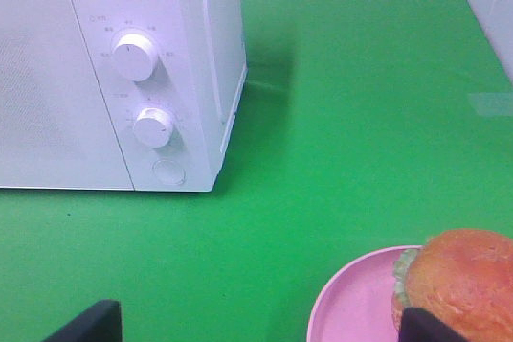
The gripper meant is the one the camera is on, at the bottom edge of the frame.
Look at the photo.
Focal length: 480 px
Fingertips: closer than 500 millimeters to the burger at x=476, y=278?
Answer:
Yes.
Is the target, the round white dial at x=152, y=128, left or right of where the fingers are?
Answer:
Left.
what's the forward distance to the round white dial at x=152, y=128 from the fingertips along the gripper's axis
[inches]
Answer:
14.3 inches.
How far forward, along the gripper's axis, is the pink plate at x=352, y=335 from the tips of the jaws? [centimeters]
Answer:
24.5 centimeters.
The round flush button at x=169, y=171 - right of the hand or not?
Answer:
No.
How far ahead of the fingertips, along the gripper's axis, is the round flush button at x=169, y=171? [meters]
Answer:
0.404 meters.
